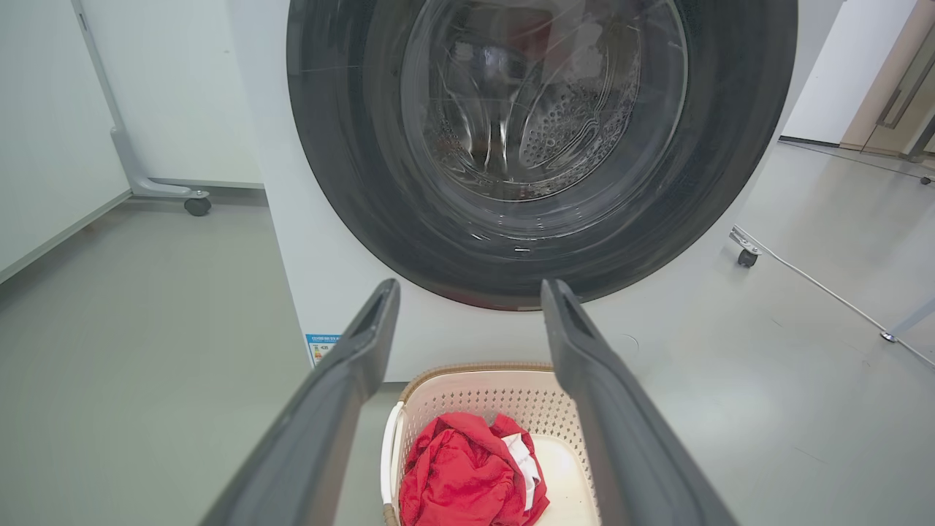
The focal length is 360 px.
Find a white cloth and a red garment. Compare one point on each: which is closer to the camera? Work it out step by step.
White cloth: pixel (517, 448), depth ≈ 46.9 cm
Red garment: pixel (462, 490), depth ≈ 39.4 cm
Compare the depths: 39.4 < 46.9
Answer: red garment
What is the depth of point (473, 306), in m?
0.45
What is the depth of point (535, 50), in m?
0.35
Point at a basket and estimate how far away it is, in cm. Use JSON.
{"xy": [482, 389], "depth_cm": 50.5}
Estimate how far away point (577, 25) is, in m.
0.33
